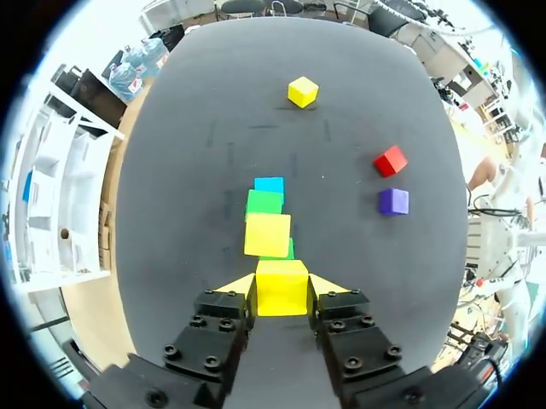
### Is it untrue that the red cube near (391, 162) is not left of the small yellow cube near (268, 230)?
no

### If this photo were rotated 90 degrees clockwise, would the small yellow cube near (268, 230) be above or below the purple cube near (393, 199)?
above

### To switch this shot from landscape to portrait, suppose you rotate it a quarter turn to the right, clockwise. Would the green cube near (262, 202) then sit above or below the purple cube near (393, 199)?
above

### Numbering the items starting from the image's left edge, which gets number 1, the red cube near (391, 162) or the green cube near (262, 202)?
the green cube

